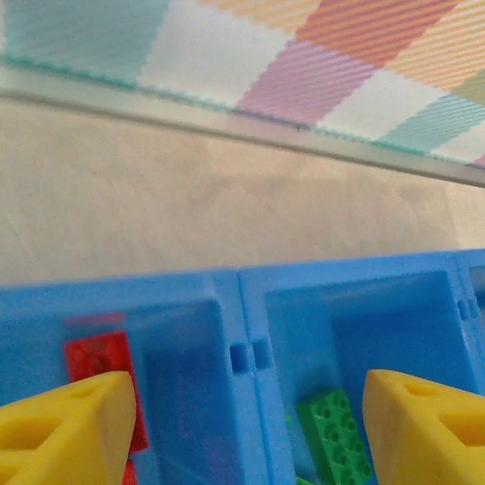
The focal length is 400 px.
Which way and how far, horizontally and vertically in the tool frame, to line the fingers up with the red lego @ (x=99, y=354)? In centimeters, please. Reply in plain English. To line the gripper up with the red lego @ (x=99, y=354) in its own frame, it should move 7.9 centimeters left and 7.9 centimeters down.
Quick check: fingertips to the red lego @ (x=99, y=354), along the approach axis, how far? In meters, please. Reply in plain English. Projected onto the approach axis, the distance from the fingertips to the red lego @ (x=99, y=354) comes to 0.101 meters.
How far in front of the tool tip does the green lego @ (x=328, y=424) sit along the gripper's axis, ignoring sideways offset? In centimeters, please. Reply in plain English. Along the tool axis, the green lego @ (x=328, y=424) sits beyond the tool tip by 12.7 centimeters.
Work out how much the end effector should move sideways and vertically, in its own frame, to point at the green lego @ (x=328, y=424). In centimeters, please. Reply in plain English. To line the gripper up with the green lego @ (x=328, y=424) in its own frame, it should move 5.9 centimeters right and 16.6 centimeters down.
